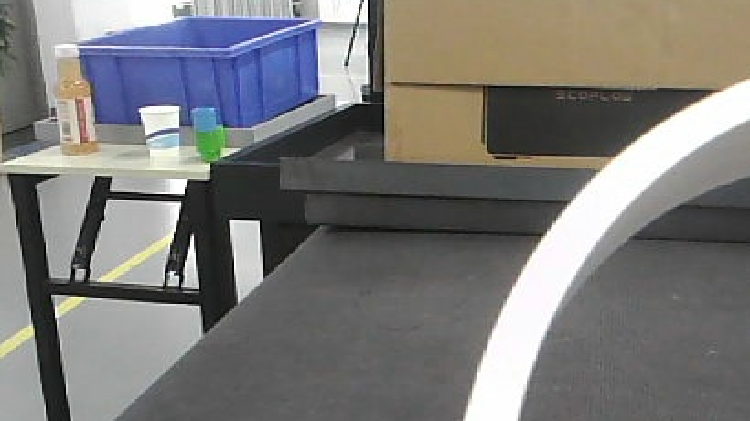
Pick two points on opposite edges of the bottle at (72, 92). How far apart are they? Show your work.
Physical span: about 18.7 cm
Endpoints: (66, 44), (80, 153)
Span in the image = sqrt((80 - 66)^2 + (153 - 44)^2) = 110 px
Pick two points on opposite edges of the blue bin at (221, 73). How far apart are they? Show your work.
Physical span: about 45.8 cm
Endpoints: (85, 73), (317, 73)
Span in the image = 317 - 85 = 232 px
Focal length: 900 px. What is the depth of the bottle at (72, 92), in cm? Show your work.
Depth = focal length * physical span / span in the image = 900 * 18.7 / 110 = 153.0 cm
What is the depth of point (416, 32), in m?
0.961
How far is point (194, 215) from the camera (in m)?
1.438
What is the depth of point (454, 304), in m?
0.804
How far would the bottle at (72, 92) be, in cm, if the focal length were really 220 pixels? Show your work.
Depth = focal length * physical span / span in the image = 220 * 18.7 / 110 = 37.4 cm
